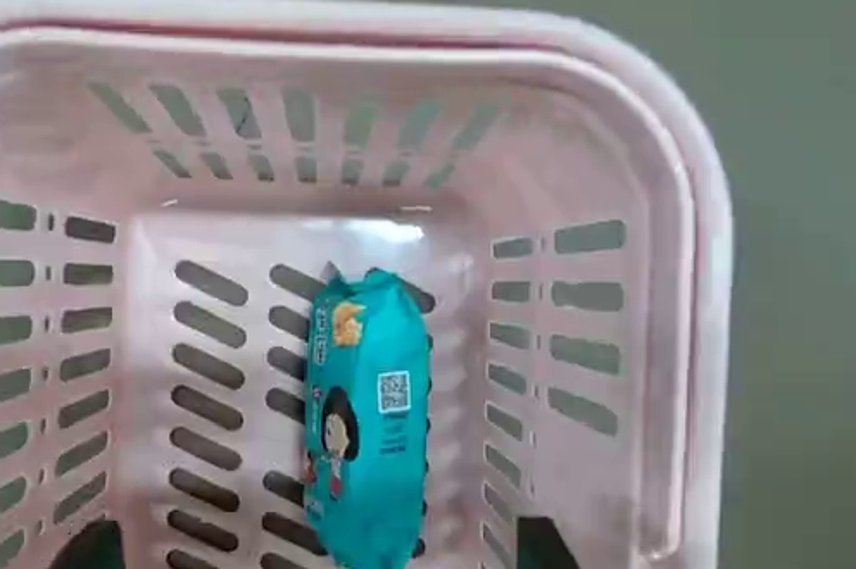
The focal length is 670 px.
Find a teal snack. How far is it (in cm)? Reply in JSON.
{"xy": [365, 425], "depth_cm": 24.6}
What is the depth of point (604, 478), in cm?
17.7
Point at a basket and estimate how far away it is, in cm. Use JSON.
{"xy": [276, 18], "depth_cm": 14.1}
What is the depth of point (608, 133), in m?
0.159
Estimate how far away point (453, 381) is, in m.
0.297
